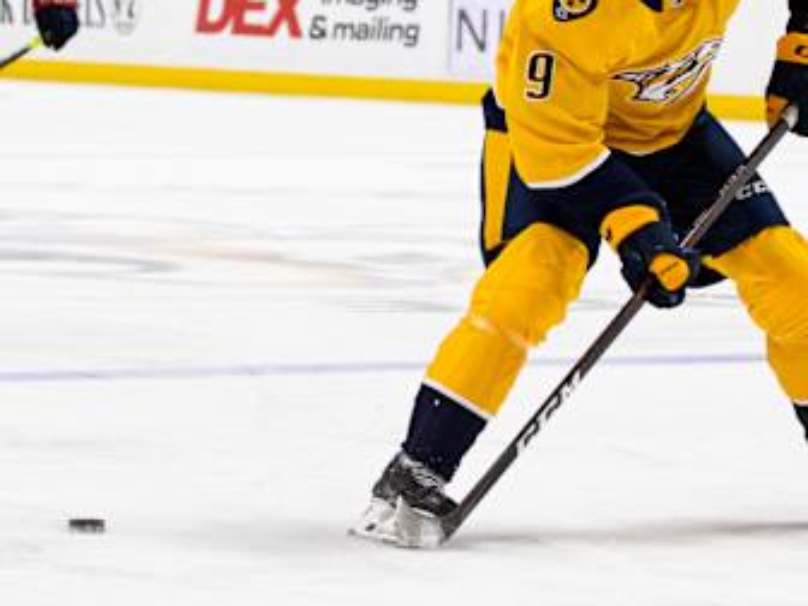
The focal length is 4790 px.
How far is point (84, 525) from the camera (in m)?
7.727
